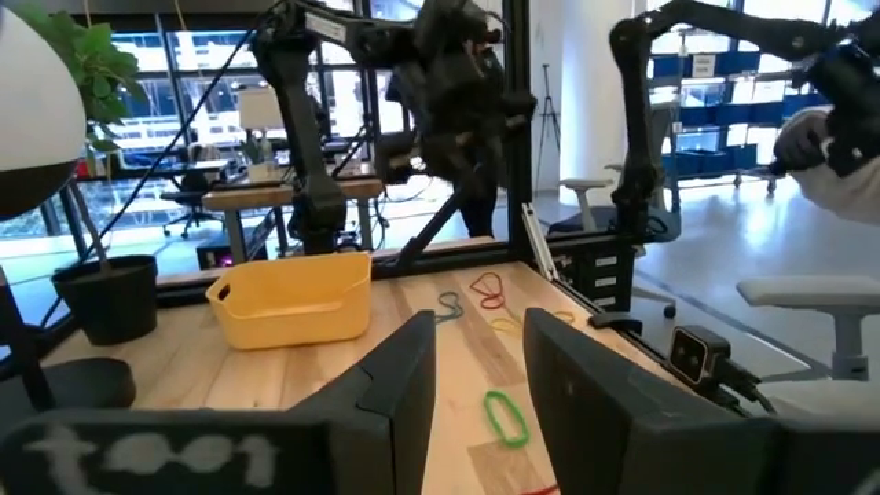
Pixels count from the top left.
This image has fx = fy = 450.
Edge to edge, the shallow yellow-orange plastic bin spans 191 mm.
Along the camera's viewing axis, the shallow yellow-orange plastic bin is 680 mm out.
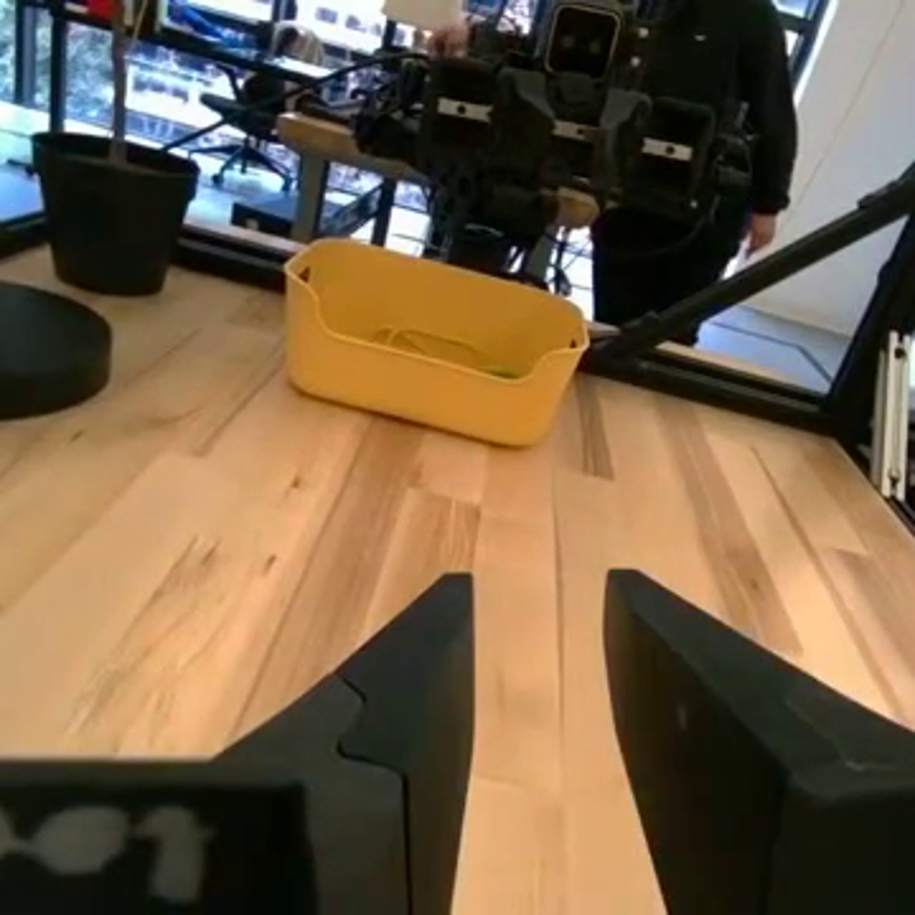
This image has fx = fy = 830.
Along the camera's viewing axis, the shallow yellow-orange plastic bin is 651 mm out.
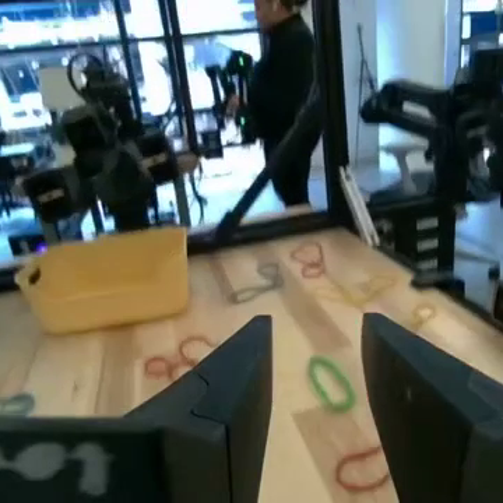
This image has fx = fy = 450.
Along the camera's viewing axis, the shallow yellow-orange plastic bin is 544 mm out.
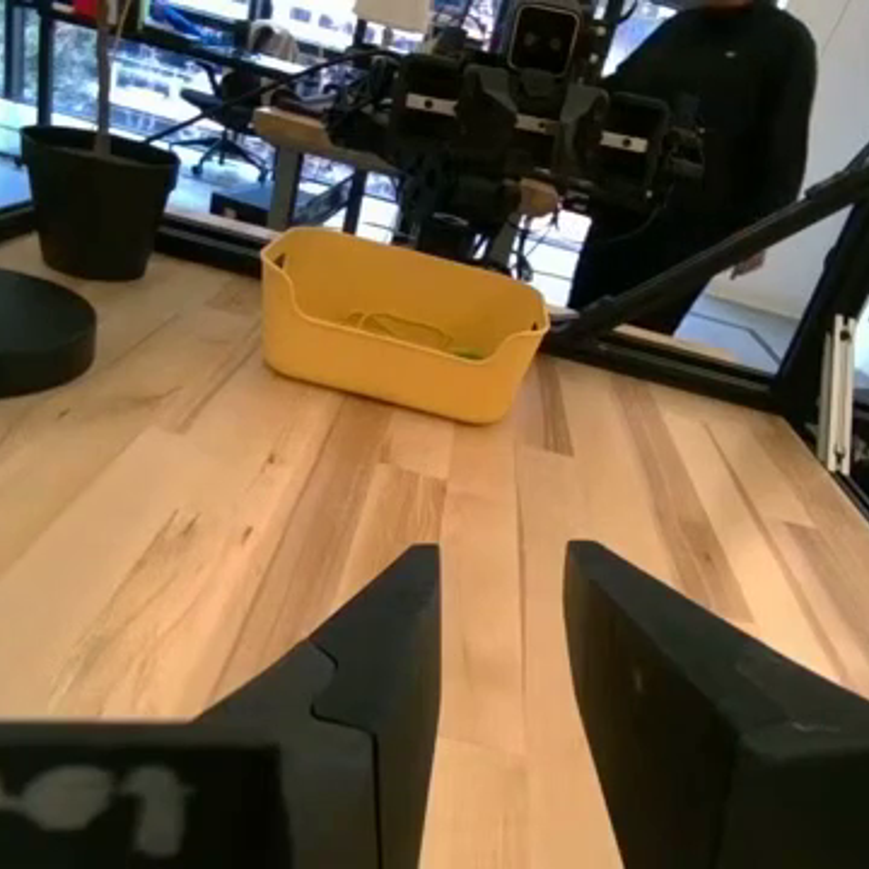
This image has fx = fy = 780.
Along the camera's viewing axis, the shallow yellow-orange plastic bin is 533 mm out.
